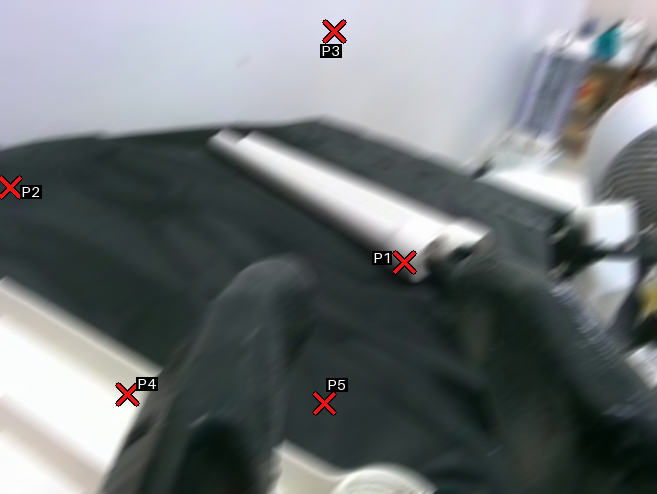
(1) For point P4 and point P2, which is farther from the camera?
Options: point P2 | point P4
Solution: point P2
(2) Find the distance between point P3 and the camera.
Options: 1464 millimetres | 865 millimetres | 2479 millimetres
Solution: 865 millimetres
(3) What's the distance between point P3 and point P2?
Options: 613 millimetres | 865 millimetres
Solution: 613 millimetres
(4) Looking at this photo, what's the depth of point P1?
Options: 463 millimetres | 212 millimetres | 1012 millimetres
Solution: 463 millimetres
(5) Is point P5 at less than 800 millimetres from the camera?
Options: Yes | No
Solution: Yes
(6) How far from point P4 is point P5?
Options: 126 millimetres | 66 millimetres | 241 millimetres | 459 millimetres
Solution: 126 millimetres
